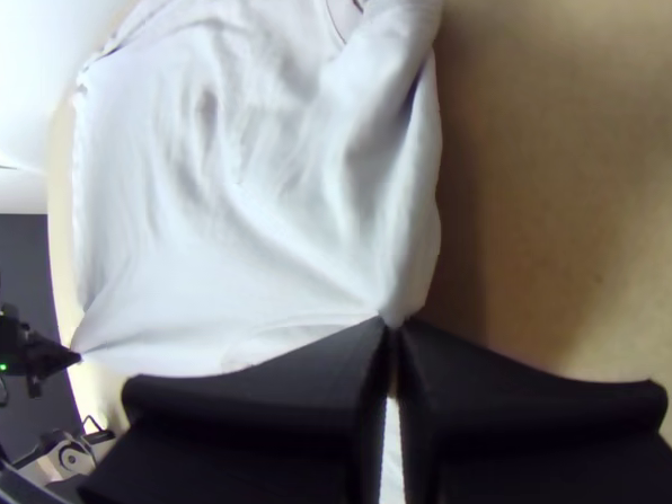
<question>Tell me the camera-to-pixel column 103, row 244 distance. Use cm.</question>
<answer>I'd say 43.6 cm.</answer>
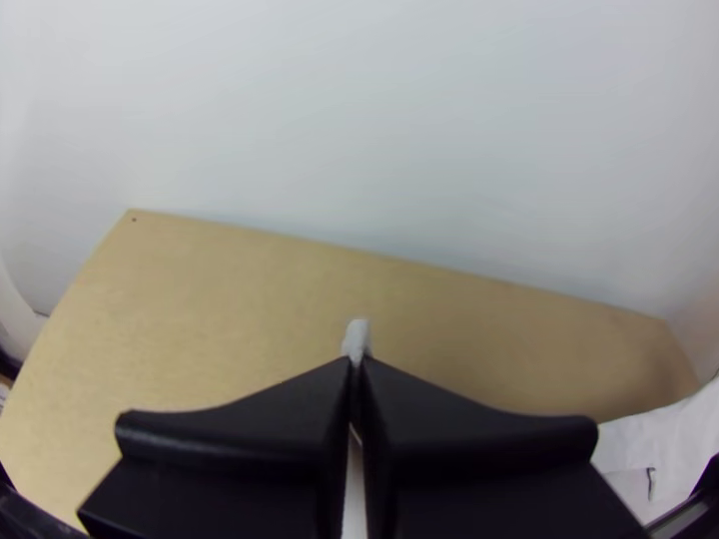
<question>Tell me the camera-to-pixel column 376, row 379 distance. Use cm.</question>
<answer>I'd say 7.6 cm.</answer>
